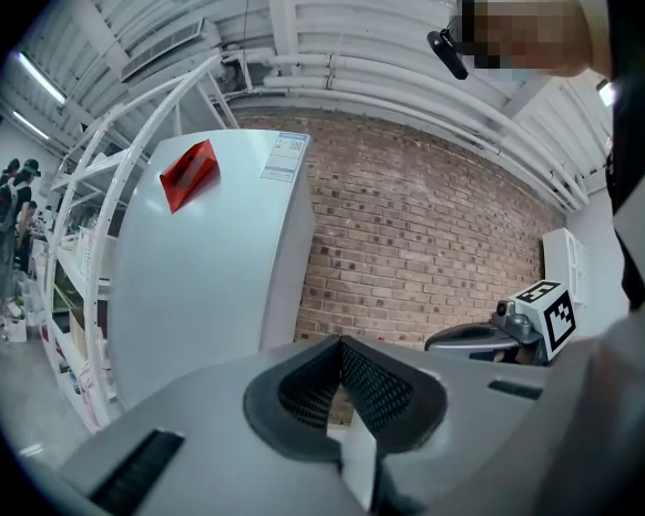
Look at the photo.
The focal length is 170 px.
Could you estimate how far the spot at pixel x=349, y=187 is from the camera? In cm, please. About 97.6 centimeters from the camera.
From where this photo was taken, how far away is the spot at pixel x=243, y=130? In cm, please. That's 33.5 centimeters.
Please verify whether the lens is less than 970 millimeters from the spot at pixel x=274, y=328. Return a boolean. True
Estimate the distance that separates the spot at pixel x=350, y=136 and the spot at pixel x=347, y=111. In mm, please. It's about 315 millimeters.
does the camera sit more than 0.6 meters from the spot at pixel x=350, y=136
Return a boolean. True
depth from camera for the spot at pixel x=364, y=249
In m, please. It's about 0.922 meters away.
